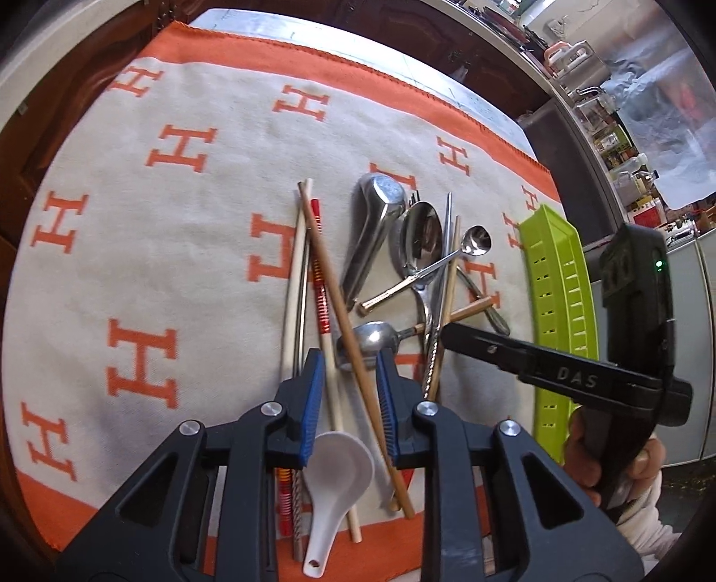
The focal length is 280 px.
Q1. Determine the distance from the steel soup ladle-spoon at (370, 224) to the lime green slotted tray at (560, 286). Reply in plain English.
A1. 8.6 inches or so.

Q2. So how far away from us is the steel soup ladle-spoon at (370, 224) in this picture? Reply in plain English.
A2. 6.9 inches from the camera.

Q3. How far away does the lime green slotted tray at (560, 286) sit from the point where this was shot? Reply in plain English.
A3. Its depth is about 9.0 inches.

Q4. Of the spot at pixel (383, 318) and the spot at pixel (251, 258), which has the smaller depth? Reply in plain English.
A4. The spot at pixel (251, 258), it seems.

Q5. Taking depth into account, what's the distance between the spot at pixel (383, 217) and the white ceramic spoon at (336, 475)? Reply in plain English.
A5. That's roughly 6.4 inches.

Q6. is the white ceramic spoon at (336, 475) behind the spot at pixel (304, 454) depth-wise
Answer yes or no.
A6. Yes

